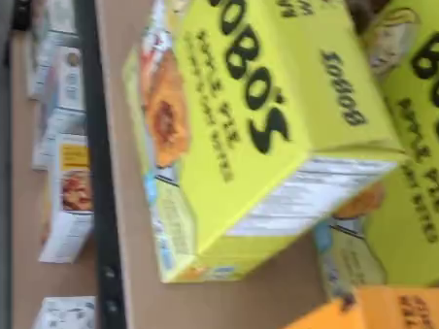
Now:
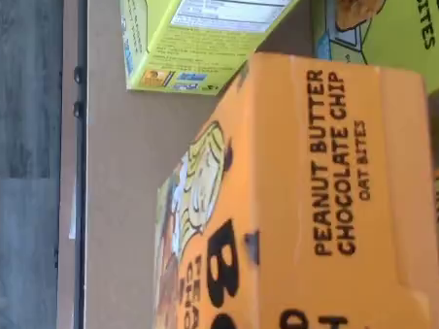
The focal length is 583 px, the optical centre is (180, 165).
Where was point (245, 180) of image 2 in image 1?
out of view
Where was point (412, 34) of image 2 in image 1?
[413, 229]
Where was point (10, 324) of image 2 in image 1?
out of view
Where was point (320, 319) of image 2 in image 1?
out of view
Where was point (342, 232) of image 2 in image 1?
out of view
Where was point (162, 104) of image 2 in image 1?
[195, 294]
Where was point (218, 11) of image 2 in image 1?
[267, 224]
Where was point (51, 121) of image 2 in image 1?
[0, 288]
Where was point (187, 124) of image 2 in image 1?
[219, 311]
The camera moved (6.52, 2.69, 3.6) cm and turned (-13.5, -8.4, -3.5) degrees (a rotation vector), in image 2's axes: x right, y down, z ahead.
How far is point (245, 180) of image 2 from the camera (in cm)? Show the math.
Match in image 1: out of view, so can't triangulate
Depth by eye: about 14.1 cm
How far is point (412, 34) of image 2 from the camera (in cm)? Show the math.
Match in image 1: (413, 229)
Lens distortion: small
With the camera's turn undone = (413, 229) rotated by (13.5, 8.4, 3.5) degrees = (519, 108)
Parallax in x = 519 - 412 = 107 px
Pixels from centre = 519 - 180 = 339 px
Depth = (focal length * move right - pixels from centre * move ahead) / parallax = (583 * 6.52 - 339 * 3.6) / 107 = (3801.16 - 1220.4) / 107 = 2580.76 / 107 = 24.1 cm
